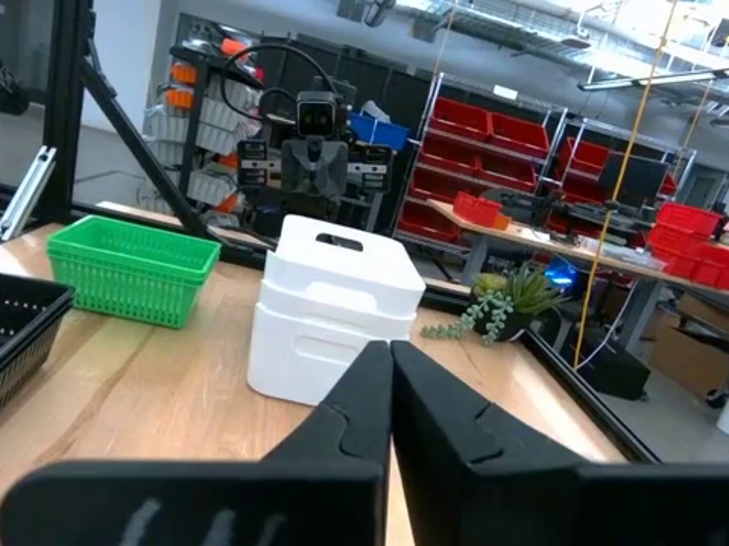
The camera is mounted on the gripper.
Looking at this photo, is the spot at (161, 88) farther from the camera than the spot at (547, 72)? Write 1 for yes and 0 for no. 0
Please give distance of the spot at (161, 88) from the spot at (155, 134). About 0.23 m
How far is the spot at (163, 117) from where the picture was taken? About 2.42 m
What's the range from the camera to the spot at (514, 84)? About 4.54 m
What's the camera's distance to the spot at (416, 166)? About 4.09 m
Camera-to-spot at (155, 134) range? About 2.47 m
